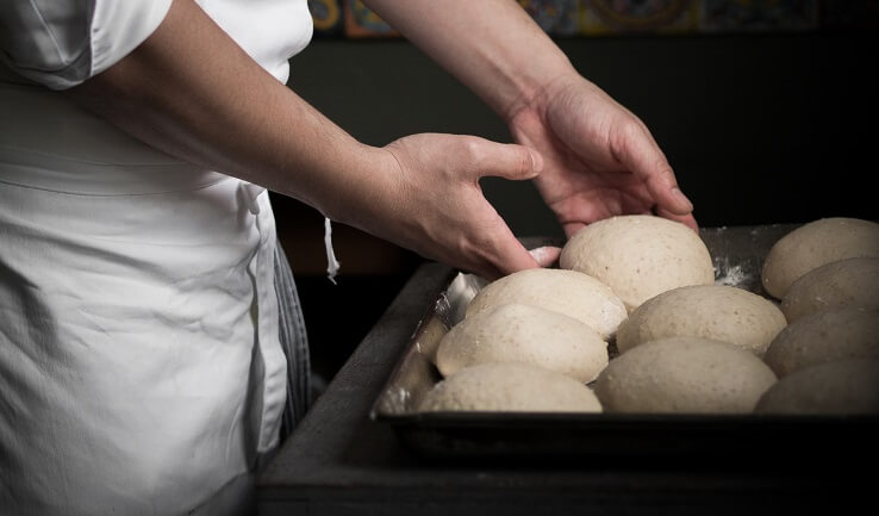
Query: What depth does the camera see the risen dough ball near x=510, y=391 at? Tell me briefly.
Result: The z-distance from the camera to the risen dough ball near x=510, y=391 is 917 millimeters.
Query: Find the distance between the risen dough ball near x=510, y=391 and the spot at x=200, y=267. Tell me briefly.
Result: From the risen dough ball near x=510, y=391 to the spot at x=200, y=267 it is 343 millimeters.
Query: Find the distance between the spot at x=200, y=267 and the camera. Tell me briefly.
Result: Seen from the camera, the spot at x=200, y=267 lies at a depth of 1143 millimeters.
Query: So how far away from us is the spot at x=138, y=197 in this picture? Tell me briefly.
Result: Looking through the camera, the spot at x=138, y=197 is about 1107 millimeters away.
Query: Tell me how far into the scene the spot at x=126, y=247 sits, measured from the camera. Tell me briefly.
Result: The spot at x=126, y=247 is at a depth of 1097 millimeters.
